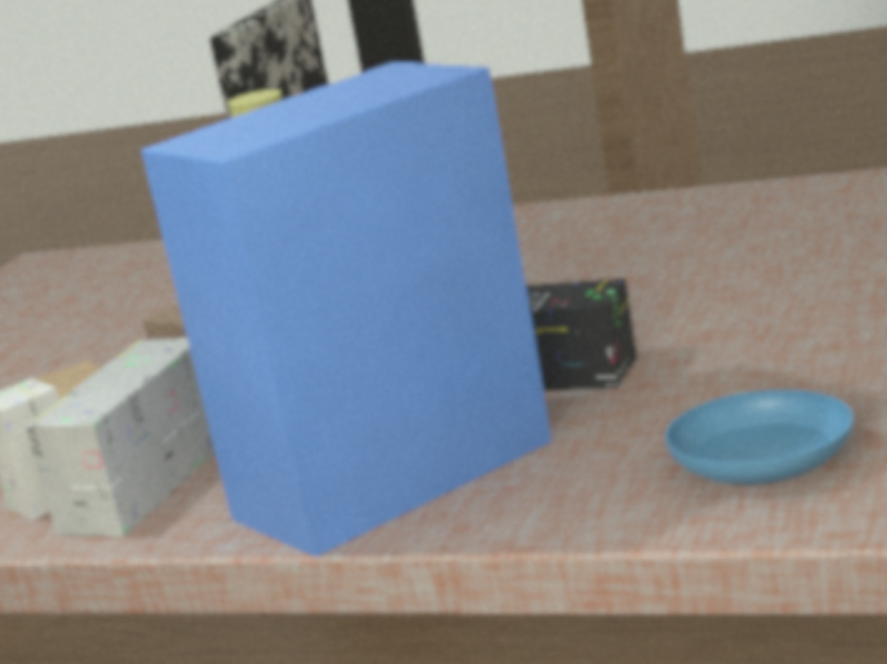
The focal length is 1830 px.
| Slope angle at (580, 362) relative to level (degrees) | 90 |
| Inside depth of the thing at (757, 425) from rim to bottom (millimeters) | 13 |
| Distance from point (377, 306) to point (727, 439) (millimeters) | 174 |
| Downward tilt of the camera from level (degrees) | 19 |
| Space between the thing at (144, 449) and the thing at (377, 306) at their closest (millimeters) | 52 |
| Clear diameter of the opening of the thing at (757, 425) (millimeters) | 78 |
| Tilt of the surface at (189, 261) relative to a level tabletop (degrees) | 90 |
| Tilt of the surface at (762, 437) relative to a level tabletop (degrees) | 1 |
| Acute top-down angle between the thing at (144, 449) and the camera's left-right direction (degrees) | 69 |
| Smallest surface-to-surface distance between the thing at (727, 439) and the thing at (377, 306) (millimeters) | 68 |
